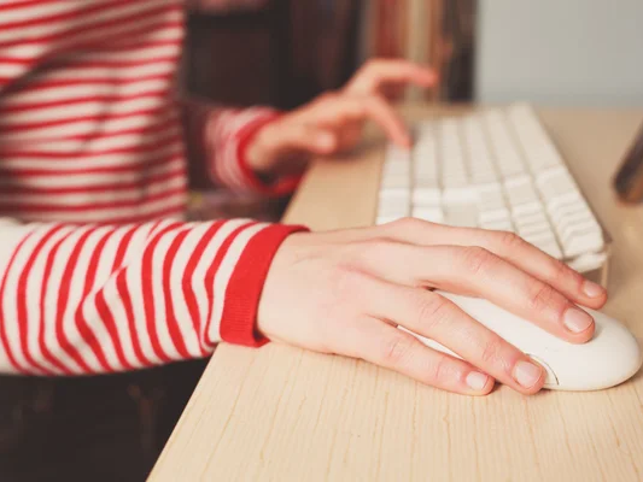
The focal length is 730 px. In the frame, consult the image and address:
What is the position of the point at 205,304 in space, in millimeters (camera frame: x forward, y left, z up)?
(459, 73, -40)

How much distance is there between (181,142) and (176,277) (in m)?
0.43

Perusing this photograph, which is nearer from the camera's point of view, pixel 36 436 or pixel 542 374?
pixel 542 374

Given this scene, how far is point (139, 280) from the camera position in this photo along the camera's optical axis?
0.47 metres

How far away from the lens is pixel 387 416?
384mm

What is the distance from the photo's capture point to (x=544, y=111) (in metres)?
0.95

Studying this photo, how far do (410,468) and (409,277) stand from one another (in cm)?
12

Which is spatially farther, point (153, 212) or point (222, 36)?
point (222, 36)

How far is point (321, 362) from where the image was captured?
44cm

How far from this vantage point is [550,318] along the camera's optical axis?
1.30 feet

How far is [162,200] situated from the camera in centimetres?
83

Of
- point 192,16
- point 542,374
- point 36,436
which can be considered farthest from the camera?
point 192,16

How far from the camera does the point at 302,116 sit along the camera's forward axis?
32.6 inches

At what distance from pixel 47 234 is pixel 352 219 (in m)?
0.26

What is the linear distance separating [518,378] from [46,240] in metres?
0.32

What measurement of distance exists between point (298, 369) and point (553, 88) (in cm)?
72

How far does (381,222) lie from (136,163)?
0.36m

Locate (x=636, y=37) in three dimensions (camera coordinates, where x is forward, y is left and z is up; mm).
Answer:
(947, -409, 264)

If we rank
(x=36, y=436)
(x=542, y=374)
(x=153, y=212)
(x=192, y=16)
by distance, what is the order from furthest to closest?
(x=192, y=16), (x=153, y=212), (x=36, y=436), (x=542, y=374)

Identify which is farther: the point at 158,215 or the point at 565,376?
the point at 158,215

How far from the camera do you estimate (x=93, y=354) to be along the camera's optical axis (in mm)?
497

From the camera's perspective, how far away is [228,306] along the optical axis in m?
0.45

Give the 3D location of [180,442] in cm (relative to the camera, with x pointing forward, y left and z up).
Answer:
(37, 7, -10)
